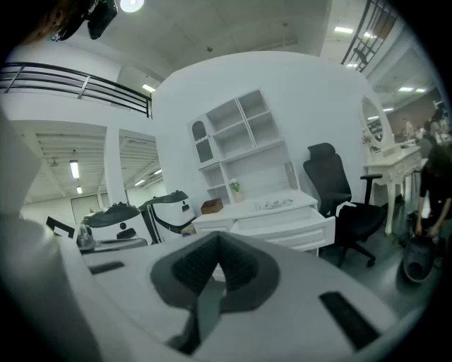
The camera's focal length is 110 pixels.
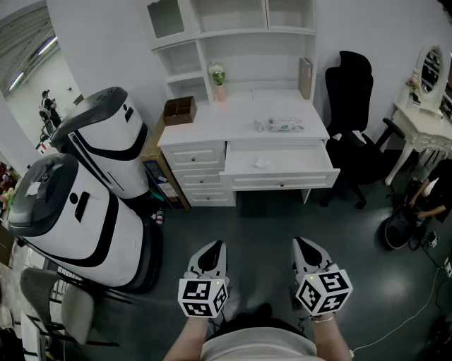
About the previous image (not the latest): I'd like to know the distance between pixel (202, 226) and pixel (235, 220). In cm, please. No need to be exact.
31cm.
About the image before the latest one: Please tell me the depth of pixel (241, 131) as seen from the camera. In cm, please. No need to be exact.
120cm.
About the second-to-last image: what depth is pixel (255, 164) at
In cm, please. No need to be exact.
123cm.
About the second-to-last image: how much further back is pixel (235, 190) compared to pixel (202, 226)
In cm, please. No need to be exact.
31cm.
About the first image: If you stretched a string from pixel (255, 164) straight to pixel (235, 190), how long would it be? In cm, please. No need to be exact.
39cm.
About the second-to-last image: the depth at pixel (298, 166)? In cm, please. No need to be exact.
101cm.
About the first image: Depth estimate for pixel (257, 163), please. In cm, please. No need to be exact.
121cm.
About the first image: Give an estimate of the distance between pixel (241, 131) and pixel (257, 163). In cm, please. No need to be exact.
43cm.
